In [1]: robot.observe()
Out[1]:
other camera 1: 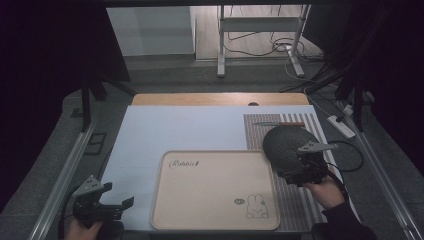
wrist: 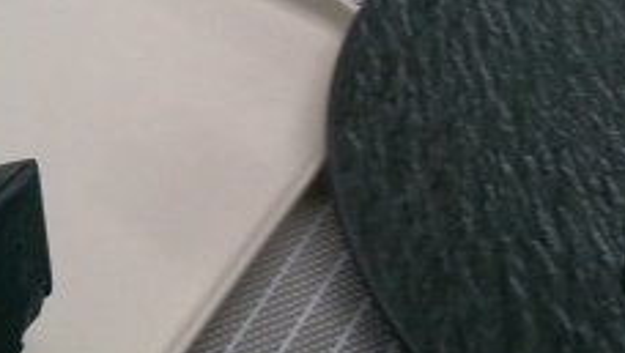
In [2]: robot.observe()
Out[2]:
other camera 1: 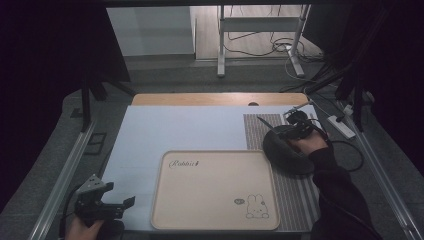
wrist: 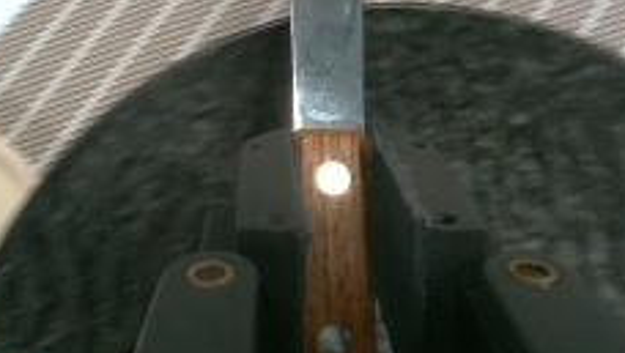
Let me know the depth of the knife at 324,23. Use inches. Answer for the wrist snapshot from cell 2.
4.0
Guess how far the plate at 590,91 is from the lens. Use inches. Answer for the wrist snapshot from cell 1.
7.6
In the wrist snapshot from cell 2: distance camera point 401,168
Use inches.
3.5
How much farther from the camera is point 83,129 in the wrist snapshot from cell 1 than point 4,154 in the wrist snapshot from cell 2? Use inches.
2.0
